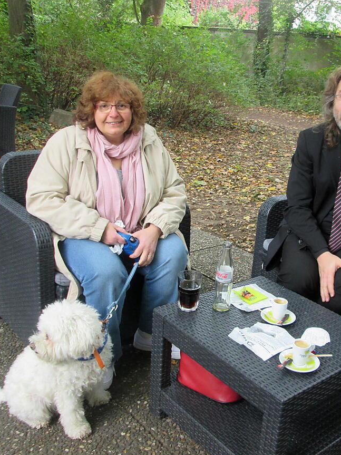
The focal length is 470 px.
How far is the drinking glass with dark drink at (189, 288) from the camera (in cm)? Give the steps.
Opposite edges: (191, 269), (187, 312)
Real size ≈ 18.6 cm
Apparent size = sqrt((191 - 187)^2 + (312 - 269)^2) = 43 px
Depth = focal length * real size / apparent size = 470 * 18.6 / 43 = 203.3 cm
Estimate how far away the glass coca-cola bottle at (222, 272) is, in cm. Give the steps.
Opposite edges: (227, 241), (220, 312)
Real size ≈ 32.6 cm
Apparent size = sqrt((227 - 220)^2 + (312 - 241)^2) = 71 px
Depth = focal length * real size / apparent size = 470 * 32.6 / 71 = 215.8 cm
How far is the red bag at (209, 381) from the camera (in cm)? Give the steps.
Opposite edges: (180, 352), (241, 398)
Real size ≈ 35.5 cm
Apparent size = sqrt((241 - 180)^2 + (398 - 352)^2) = 76 px
Depth = focal length * real size / apparent size = 470 * 35.5 / 76 = 219.5 cm
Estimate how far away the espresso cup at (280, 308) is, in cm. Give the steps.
Opposite edges: (280, 297), (277, 322)
Real size ≈ 10.7 cm
Apparent size = sqrt((280 - 277)^2 + (322 - 297)^2) = 25 px
Depth = focal length * real size / apparent size = 470 * 10.7 / 25 = 201.2 cm
